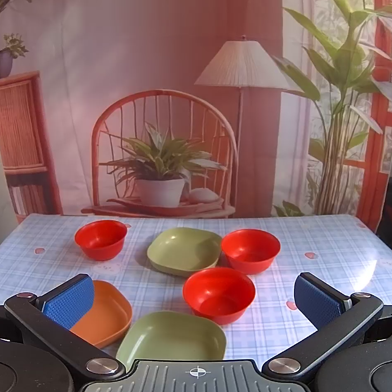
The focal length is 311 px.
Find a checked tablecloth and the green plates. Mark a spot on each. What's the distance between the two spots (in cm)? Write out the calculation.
Checked tablecloth: pixel (324, 269), depth ≈ 59.1 cm
Green plates: pixel (185, 251), depth ≈ 66.7 cm
Gap in the image plane ≈ 29.2 cm
Depth gap = 66.7 − 59.1 = 7.6 cm
Distance = √(gap in the image plane² + depth gap²) = √(29.2² + 7.6²) = 30.2 cm
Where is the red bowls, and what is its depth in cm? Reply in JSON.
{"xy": [219, 294], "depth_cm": 53.6}
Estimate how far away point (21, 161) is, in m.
0.856
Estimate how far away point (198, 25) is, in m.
0.683
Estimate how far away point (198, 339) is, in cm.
44.2
